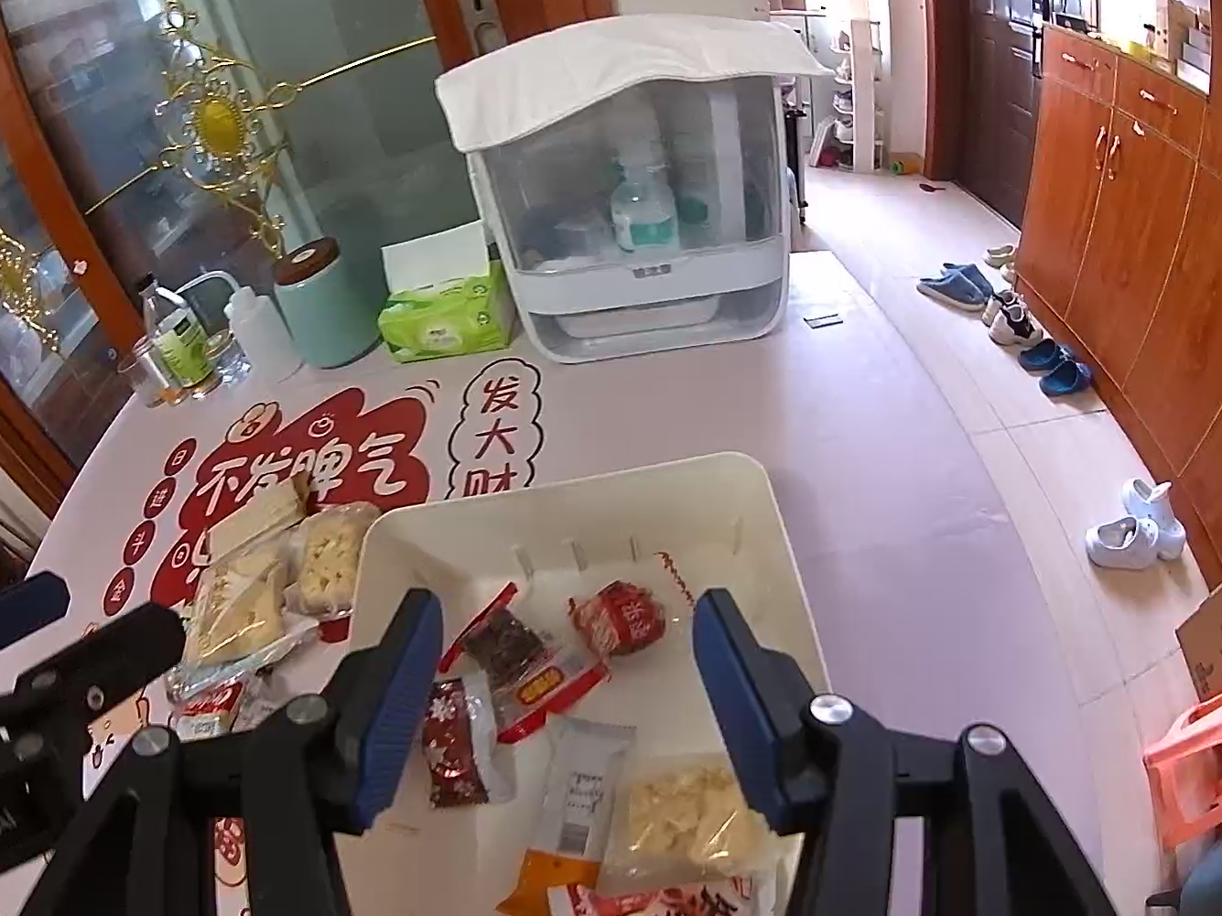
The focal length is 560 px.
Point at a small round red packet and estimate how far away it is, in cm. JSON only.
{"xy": [625, 617], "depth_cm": 31.9}
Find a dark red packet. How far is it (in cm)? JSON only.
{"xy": [456, 745], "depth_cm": 29.4}
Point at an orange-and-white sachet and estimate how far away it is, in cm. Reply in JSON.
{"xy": [570, 823], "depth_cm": 25.2}
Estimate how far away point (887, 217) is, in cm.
203.6
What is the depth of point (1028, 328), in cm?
134.9
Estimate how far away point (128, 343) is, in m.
0.69
